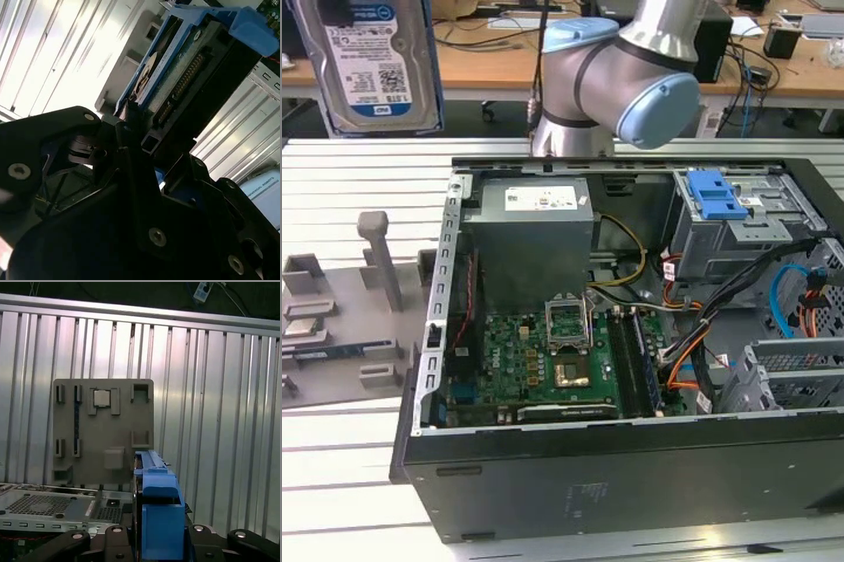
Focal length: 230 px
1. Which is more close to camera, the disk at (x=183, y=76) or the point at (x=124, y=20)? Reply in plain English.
Of the disk at (x=183, y=76) and the point at (x=124, y=20), the lower depth value goes to the disk at (x=183, y=76).
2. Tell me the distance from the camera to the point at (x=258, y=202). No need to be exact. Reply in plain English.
The point at (x=258, y=202) appears at a camera distance of 23 in.
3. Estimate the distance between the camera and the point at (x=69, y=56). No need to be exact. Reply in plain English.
The range from the camera to the point at (x=69, y=56) is 18 in.
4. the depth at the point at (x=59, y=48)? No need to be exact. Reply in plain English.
The camera sees the point at (x=59, y=48) at a depth of 18 in.
